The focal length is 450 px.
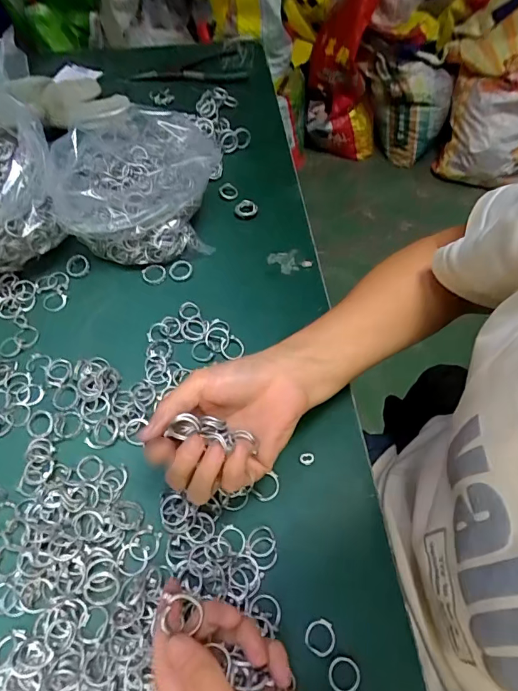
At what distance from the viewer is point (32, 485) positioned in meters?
0.345

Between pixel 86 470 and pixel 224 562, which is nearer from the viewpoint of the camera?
pixel 224 562

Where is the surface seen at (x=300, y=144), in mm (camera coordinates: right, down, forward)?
(156, -750, 1676)

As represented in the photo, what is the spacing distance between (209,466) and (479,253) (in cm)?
22.3

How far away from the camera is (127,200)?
0.419 meters

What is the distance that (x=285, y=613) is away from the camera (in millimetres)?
305

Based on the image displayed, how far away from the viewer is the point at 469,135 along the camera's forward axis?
1.529 m

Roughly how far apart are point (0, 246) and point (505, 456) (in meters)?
0.430

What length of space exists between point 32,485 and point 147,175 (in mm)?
290

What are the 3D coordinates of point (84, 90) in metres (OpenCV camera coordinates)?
(-0.241, -0.351, 0.617)

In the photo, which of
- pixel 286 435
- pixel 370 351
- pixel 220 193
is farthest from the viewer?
pixel 220 193

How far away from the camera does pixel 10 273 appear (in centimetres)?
45.0

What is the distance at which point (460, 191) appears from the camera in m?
1.544

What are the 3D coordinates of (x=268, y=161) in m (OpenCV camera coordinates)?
(0.011, -0.233, 0.567)

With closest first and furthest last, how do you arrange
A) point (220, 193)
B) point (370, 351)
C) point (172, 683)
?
1. point (172, 683)
2. point (370, 351)
3. point (220, 193)

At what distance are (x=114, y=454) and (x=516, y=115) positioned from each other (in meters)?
1.686

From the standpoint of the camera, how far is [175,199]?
0.438m

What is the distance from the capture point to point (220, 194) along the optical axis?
523 mm

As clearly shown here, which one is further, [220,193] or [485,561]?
[220,193]

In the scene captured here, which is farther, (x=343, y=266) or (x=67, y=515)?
(x=343, y=266)

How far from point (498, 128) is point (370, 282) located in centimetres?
146.5

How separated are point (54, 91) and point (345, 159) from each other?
136.0 centimetres

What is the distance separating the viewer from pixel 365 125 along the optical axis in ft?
5.595
